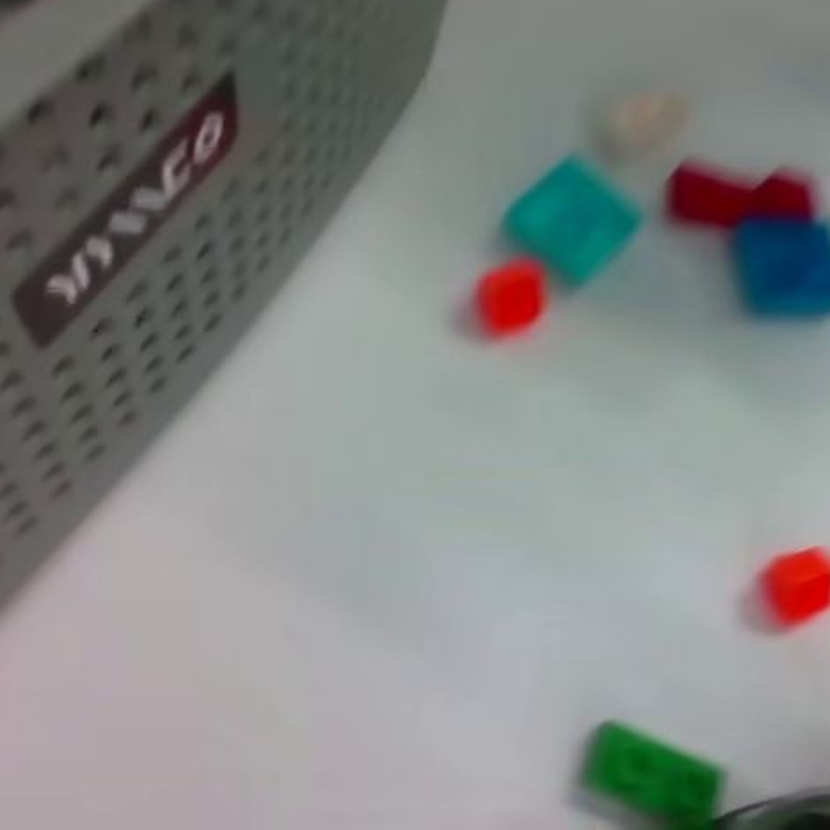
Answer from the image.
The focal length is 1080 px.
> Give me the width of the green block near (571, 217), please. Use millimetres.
32 millimetres.
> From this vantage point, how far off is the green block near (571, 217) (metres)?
0.33 metres.
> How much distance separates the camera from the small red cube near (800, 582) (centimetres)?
29 centimetres.
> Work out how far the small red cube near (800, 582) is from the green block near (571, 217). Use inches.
5 inches.
